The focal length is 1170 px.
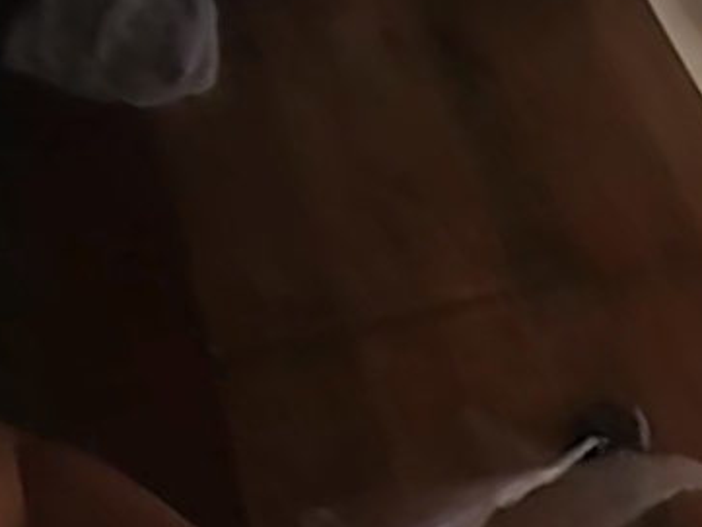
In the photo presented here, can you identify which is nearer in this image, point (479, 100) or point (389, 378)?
point (389, 378)

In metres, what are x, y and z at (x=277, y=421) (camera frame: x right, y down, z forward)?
(-0.043, 0.093, 0.691)

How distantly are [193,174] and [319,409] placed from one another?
9.67 inches

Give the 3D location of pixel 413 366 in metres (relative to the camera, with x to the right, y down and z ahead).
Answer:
(0.038, 0.064, 0.721)

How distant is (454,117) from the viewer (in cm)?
87.0

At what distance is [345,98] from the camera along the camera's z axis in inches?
34.25

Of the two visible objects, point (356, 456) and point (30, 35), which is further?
point (30, 35)

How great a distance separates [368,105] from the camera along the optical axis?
2.862ft

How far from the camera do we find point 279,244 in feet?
2.927

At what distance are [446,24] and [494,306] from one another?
9.12 inches

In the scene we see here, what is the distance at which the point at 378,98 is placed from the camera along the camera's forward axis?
0.873 m

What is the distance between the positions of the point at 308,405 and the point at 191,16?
1.063 ft

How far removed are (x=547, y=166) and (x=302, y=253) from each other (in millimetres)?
197

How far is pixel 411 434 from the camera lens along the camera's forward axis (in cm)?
69.9

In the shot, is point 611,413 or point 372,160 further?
point 372,160

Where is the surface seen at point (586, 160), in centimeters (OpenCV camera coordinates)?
(17.8, -7.8, 87.7)

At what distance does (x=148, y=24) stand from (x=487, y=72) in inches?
9.78

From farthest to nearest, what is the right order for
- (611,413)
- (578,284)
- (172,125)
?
(172,125) → (578,284) → (611,413)

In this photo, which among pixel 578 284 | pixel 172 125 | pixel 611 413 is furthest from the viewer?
pixel 172 125

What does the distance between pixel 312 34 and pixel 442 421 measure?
0.320 m

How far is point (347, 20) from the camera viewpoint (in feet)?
2.834

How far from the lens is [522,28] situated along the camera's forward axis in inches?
33.75

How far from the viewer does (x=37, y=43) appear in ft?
2.844
